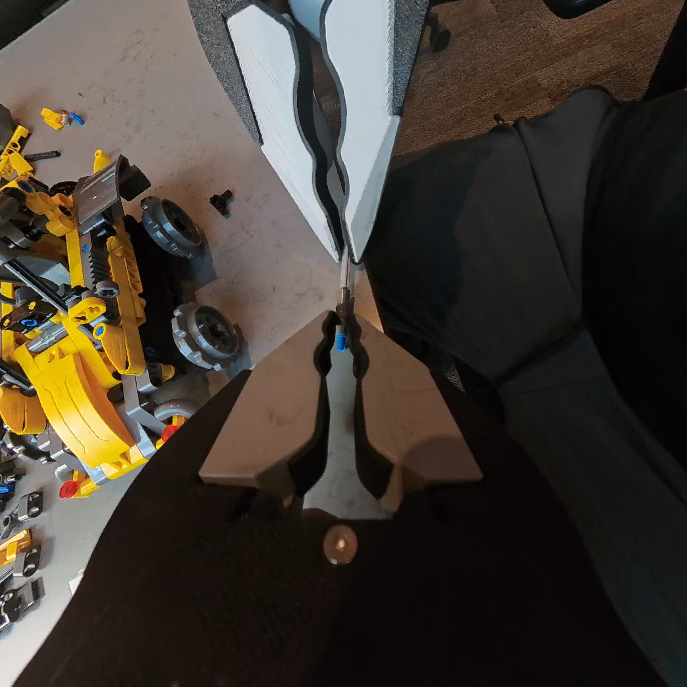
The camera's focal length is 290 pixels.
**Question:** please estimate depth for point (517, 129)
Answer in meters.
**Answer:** 0.252

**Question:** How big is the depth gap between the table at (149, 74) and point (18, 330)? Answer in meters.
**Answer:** 0.127

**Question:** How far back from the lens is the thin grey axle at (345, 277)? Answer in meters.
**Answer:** 0.152

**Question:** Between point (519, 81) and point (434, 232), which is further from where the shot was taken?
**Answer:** point (519, 81)

